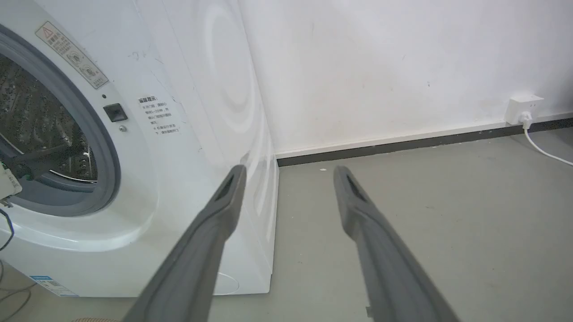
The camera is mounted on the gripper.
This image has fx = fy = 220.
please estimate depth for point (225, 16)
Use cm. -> That's 46.8 centimetres.
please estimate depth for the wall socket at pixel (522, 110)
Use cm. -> That's 74.7 centimetres.
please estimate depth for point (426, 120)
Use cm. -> That's 80.4 centimetres.
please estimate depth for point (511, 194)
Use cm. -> That's 61.5 centimetres.
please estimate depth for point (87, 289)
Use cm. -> That's 53.9 centimetres.
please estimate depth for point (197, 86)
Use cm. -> That's 29.3 centimetres.
